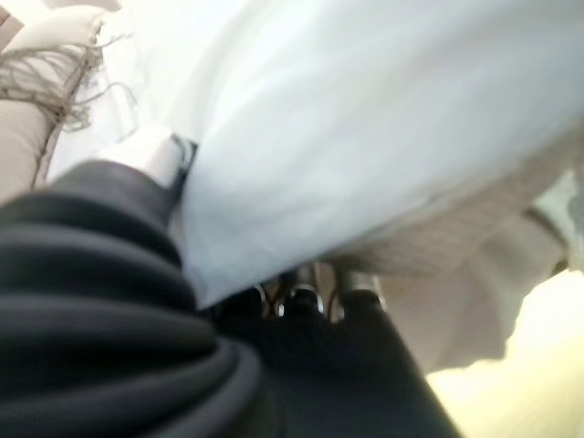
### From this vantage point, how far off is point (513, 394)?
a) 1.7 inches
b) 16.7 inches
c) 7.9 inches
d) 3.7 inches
b

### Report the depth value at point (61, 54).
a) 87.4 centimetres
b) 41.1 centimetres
a

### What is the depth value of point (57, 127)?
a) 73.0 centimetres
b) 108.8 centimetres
a

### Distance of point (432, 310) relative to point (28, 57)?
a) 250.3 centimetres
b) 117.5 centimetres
b

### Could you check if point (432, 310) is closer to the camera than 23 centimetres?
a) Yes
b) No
b

